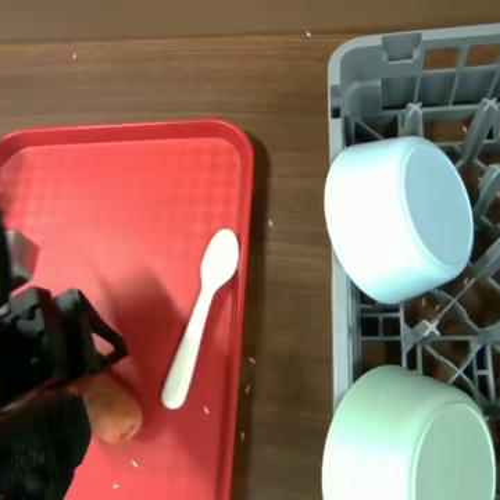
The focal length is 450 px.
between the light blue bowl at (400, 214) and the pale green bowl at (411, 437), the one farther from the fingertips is the light blue bowl.
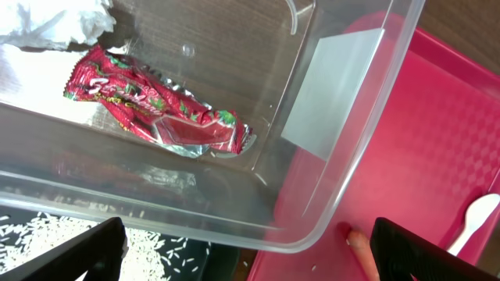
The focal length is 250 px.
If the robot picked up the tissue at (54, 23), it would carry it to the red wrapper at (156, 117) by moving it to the right in the frame.
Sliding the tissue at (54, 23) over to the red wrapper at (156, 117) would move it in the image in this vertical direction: down.
